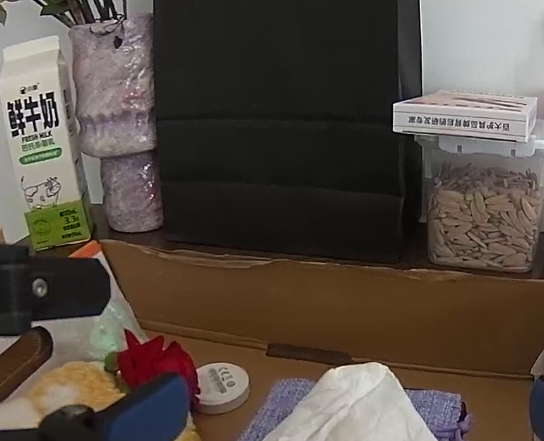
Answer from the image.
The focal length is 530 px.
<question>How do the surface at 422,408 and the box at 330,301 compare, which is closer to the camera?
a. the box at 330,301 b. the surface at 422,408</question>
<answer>b</answer>
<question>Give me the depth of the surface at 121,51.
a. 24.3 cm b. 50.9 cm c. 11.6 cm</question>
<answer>b</answer>
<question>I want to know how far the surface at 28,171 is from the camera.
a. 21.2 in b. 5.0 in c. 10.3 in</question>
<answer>a</answer>
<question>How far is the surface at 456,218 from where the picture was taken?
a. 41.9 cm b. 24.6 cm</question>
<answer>a</answer>
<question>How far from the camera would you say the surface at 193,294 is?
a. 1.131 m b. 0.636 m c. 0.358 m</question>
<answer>c</answer>
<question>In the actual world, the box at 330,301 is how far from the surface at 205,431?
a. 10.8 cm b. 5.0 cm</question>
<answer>a</answer>
